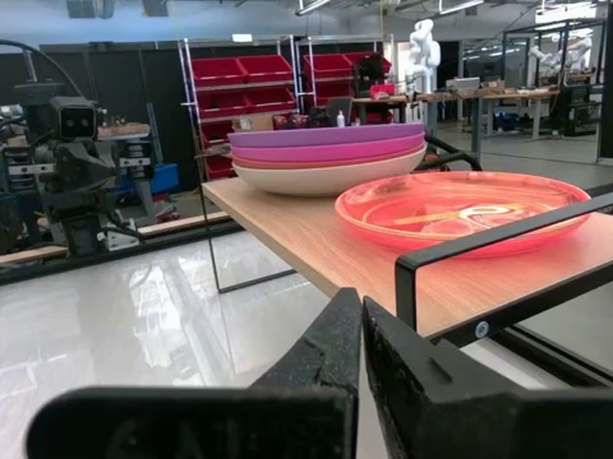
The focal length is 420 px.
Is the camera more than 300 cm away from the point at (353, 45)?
yep
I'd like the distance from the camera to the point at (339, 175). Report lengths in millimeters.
329 mm
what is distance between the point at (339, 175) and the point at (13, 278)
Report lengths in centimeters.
56.7 cm
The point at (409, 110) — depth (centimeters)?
368.9 cm
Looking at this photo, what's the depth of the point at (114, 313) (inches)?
20.1 in
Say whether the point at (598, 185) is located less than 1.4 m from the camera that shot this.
nope
